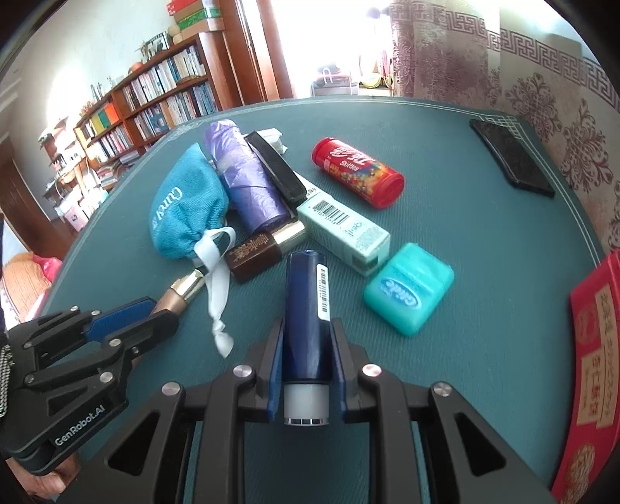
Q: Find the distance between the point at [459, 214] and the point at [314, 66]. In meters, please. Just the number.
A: 3.072
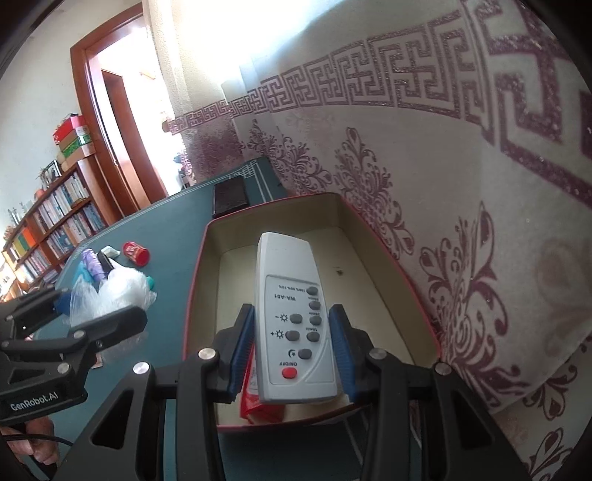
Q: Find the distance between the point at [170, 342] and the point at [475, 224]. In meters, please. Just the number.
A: 0.304
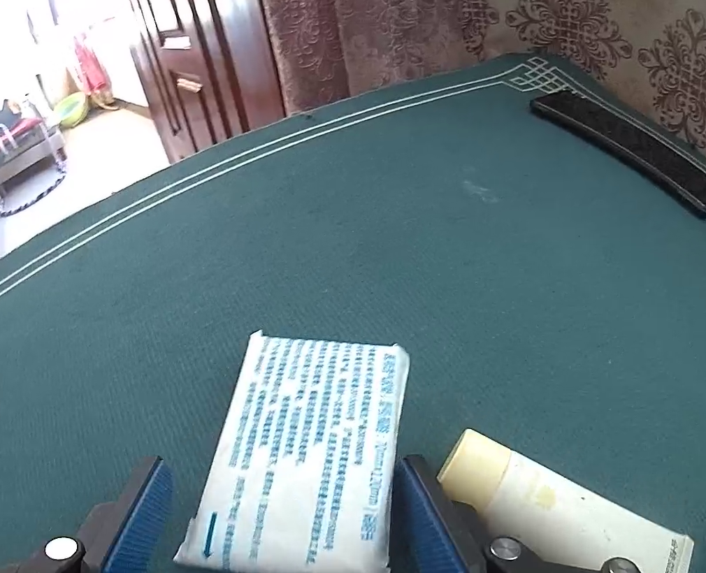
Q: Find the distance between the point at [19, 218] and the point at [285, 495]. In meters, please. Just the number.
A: 2.758
